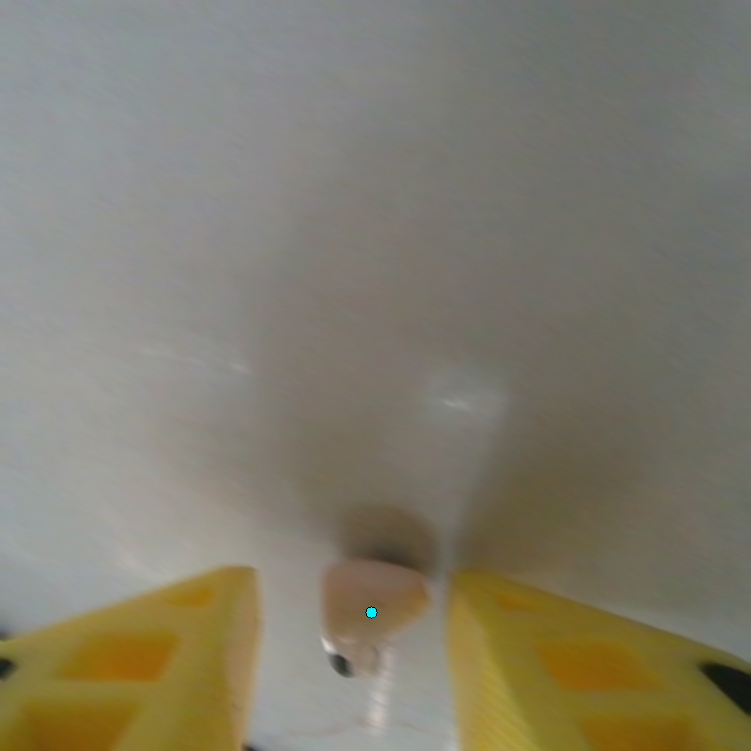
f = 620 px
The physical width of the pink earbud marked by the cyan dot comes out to 15 millimetres.
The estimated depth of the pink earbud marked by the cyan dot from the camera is 89 millimetres.
